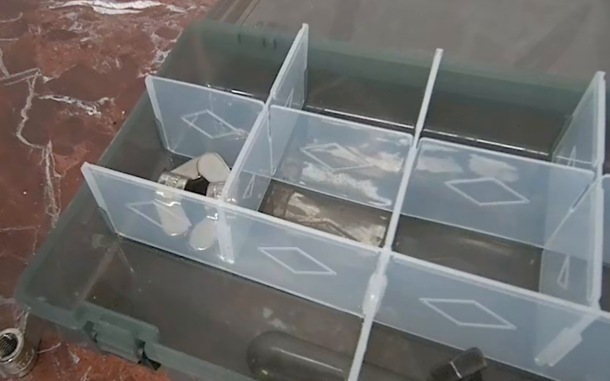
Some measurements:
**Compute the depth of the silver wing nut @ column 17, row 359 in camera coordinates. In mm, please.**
219 mm.

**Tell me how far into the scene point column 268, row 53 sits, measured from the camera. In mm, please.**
319 mm.

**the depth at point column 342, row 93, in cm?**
32.6 cm.

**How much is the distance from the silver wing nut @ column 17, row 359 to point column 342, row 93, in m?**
0.232 m.

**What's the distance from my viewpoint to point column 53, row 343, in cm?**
23.7 cm.

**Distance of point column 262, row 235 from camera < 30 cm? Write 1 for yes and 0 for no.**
1

